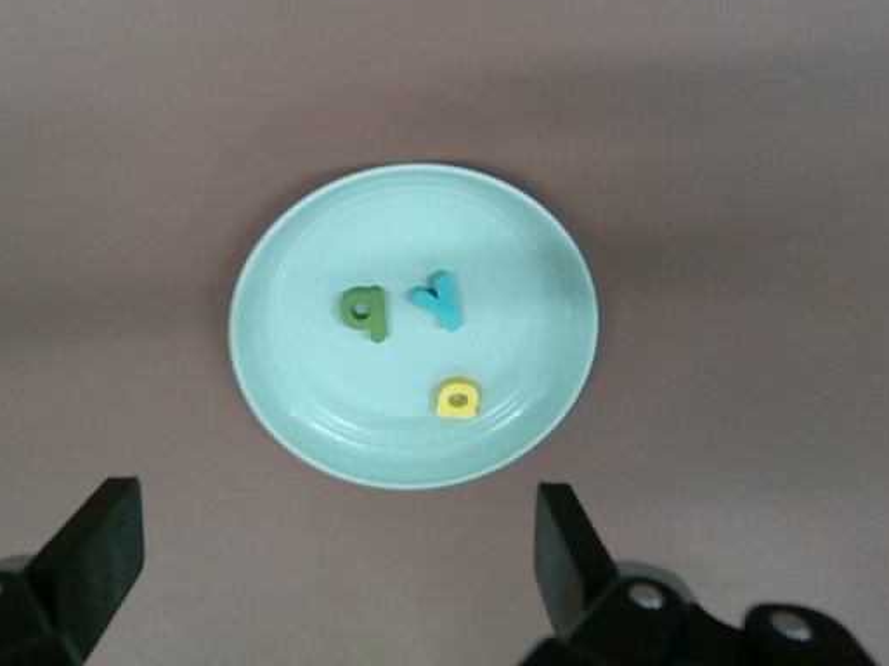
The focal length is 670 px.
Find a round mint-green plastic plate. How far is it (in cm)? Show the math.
Location: (347, 398)
Edges: (229, 326), (596, 326)
Apparent size = 596 - 229 = 367 px
Physical size ≈ 19.9 cm
Distance from the camera = focal length × physical size / apparent size = 670 × 19.9 / 367 = 36.3 cm
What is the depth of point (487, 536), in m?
0.450
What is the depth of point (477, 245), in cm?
36.5
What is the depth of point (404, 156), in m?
0.351
